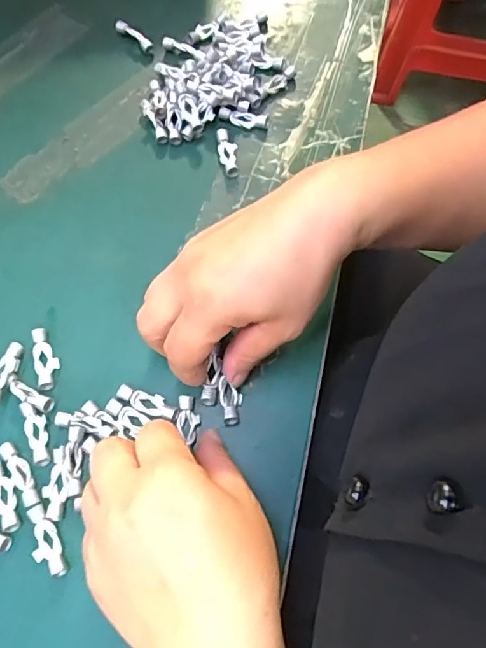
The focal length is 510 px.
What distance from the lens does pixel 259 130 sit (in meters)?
0.367

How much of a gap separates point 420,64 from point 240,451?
1220mm

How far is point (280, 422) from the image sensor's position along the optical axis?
0.973 ft

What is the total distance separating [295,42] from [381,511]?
0.364 meters

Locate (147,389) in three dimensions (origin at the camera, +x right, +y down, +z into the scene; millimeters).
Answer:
(-57, 39, 299)

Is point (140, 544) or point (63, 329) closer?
point (140, 544)

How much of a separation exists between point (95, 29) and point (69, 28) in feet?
0.072

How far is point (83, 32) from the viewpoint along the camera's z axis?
400mm

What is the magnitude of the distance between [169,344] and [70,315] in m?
0.091

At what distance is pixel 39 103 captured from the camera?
14.79 inches

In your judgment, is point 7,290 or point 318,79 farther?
point 318,79

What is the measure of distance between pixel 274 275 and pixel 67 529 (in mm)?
176

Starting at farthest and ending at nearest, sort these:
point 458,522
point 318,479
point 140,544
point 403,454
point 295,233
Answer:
point 318,479
point 295,233
point 140,544
point 403,454
point 458,522

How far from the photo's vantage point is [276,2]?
409 mm

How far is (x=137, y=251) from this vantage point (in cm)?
33.8

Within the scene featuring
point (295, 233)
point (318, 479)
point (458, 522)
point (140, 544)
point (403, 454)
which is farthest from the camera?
point (318, 479)

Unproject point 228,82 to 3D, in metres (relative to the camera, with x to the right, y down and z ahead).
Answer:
(-0.011, -0.179, 0.372)

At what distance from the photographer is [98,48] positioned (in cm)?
39.6

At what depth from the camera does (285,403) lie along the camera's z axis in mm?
300

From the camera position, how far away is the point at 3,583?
0.262 m

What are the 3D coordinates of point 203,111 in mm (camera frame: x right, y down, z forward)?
(-28, -153, 359)

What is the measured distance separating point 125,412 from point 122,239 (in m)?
0.120

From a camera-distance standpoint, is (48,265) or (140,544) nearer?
(140,544)
